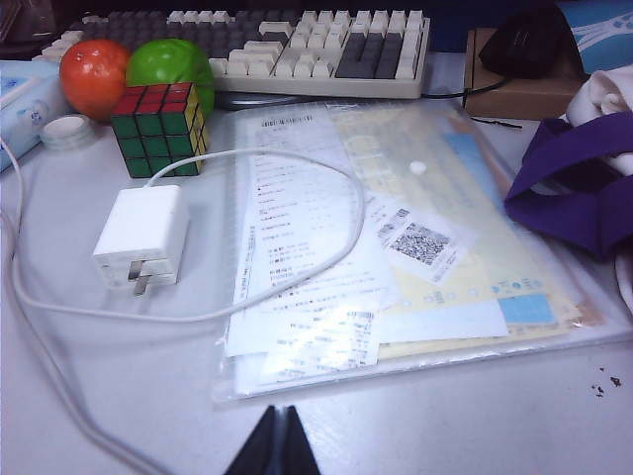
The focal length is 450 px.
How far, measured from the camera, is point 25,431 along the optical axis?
0.218m

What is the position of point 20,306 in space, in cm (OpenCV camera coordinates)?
(-18.6, 4.3, 27.8)

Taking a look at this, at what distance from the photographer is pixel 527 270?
266 mm

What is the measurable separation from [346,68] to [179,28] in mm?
218

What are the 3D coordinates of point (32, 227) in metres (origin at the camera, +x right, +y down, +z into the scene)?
(-0.217, -0.007, 0.337)

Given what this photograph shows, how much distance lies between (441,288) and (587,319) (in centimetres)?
7.7

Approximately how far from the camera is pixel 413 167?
0.349 m

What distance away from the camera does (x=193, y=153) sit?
37.0 cm

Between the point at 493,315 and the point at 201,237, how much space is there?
197mm

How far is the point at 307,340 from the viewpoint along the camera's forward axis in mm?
239

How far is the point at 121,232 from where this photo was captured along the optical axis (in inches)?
11.06

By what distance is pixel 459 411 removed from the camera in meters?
0.214

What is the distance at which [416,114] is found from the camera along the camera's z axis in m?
0.416

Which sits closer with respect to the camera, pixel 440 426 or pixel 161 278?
pixel 440 426

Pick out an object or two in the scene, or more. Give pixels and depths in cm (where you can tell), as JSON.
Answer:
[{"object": "white table", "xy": [445, 416], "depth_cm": 21.3}, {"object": "thin white Type-C charging cable", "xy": [359, 215]}, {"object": "keyboard", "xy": [326, 49], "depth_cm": 46.7}, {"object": "purple cloth", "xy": [584, 188]}, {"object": "green apple", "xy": [168, 61], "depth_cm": 39.4}]

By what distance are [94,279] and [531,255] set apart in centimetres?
27.7

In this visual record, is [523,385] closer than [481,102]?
Yes

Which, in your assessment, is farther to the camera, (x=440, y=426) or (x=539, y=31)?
(x=539, y=31)
